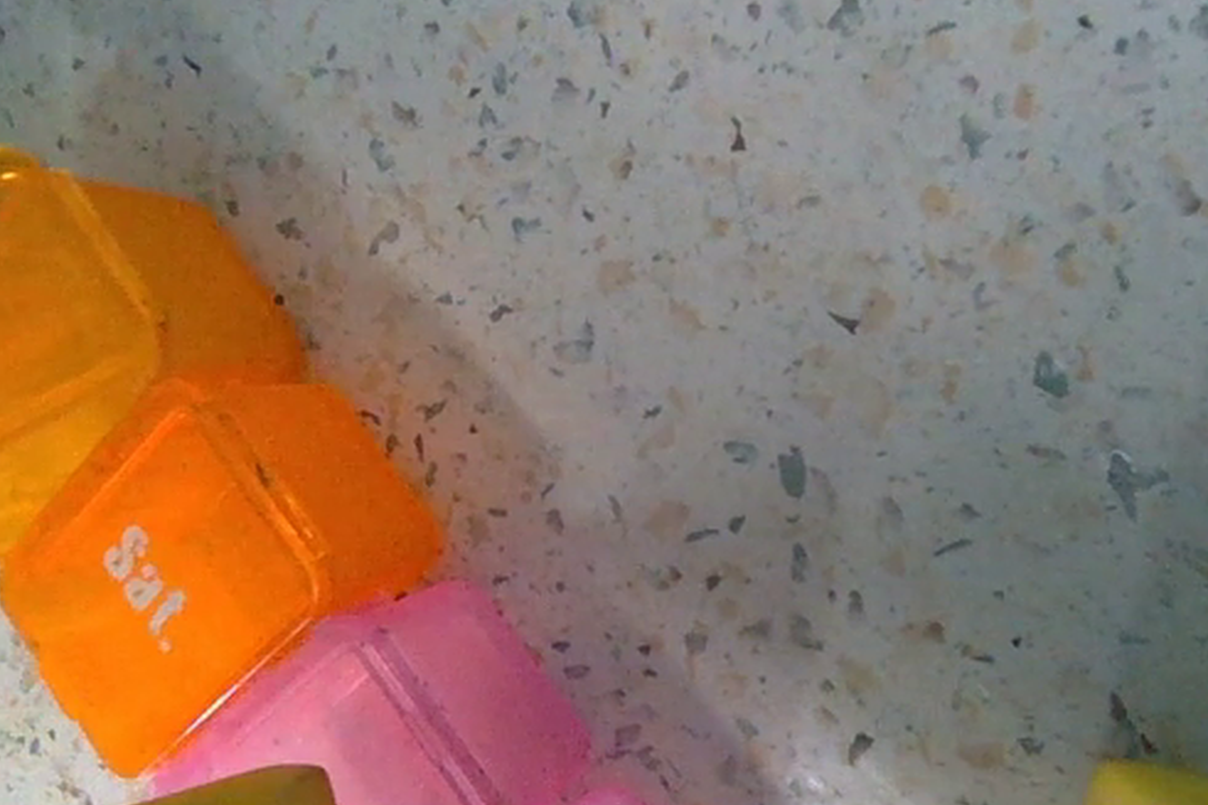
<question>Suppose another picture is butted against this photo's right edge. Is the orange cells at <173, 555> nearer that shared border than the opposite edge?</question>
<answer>no</answer>
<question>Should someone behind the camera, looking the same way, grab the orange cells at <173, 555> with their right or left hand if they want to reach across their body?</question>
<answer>right</answer>
